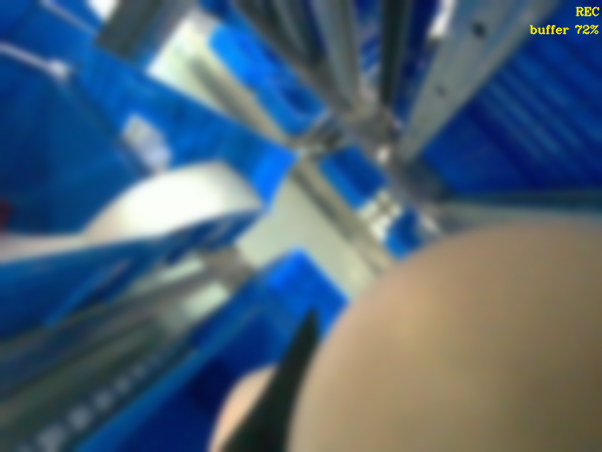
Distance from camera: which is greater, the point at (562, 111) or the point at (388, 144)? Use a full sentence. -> Comparing the point at (562, 111) with the point at (388, 144), the object at greater depth is the point at (388, 144).
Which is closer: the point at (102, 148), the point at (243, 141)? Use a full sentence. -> Between the point at (102, 148) and the point at (243, 141), the one more in the foreground is the point at (102, 148).
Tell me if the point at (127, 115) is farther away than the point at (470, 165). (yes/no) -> Yes
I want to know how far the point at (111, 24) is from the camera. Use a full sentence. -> In camera coordinates, the point at (111, 24) has a depth of 729 mm.
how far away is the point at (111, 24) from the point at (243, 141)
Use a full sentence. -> Going straight from the point at (243, 141) to the point at (111, 24) covers 359 mm.
